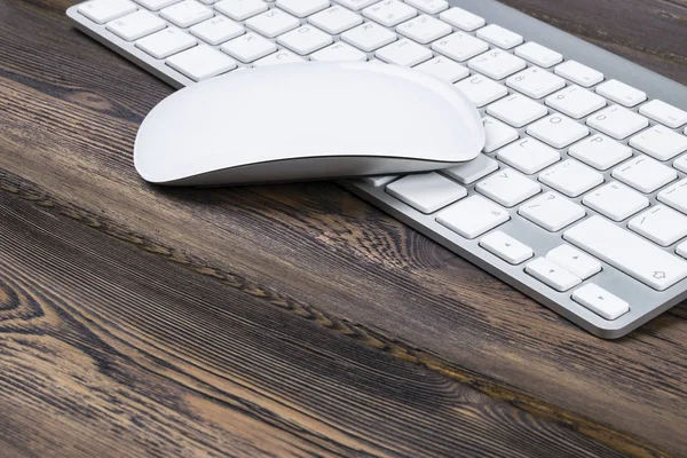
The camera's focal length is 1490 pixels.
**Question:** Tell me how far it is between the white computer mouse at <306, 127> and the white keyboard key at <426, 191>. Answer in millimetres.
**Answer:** about 40 millimetres

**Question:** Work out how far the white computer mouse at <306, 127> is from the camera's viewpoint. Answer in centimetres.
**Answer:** about 43.2 centimetres

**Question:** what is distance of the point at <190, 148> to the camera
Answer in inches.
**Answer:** about 17.3 inches

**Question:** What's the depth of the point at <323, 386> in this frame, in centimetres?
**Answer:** about 38.4 centimetres

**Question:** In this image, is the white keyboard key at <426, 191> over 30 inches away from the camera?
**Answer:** no

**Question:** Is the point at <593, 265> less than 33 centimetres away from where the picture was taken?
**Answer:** no

